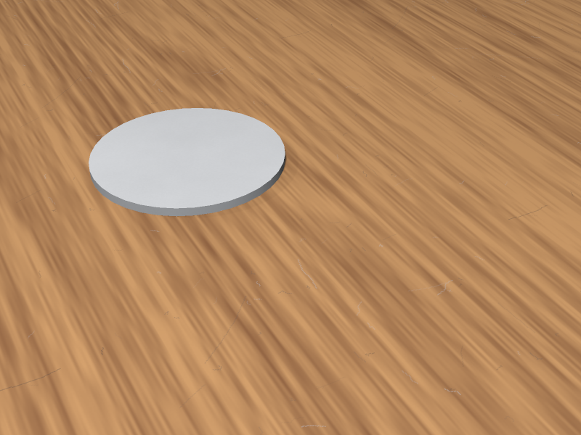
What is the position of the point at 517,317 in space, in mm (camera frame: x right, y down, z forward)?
(82, 36, 330)

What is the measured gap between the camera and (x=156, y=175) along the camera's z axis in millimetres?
405

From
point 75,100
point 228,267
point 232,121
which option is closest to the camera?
point 228,267

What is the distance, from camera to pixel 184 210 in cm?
38.4

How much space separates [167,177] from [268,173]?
0.044 meters

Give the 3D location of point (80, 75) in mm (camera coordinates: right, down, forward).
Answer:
(-114, -77, 498)

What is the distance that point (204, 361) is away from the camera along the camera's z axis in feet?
1.028

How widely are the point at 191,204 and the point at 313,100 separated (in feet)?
0.375

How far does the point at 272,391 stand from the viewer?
0.301 meters

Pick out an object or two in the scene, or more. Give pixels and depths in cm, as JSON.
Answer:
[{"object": "coaster", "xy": [187, 162], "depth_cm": 41.4}]

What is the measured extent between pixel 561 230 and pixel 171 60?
24.2cm

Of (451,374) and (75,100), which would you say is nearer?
(451,374)

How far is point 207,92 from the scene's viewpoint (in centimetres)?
47.9

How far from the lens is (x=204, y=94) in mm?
477

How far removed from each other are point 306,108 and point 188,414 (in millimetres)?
212

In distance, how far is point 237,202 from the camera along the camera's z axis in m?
0.390

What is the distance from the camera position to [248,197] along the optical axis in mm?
393

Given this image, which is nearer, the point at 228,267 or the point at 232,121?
the point at 228,267
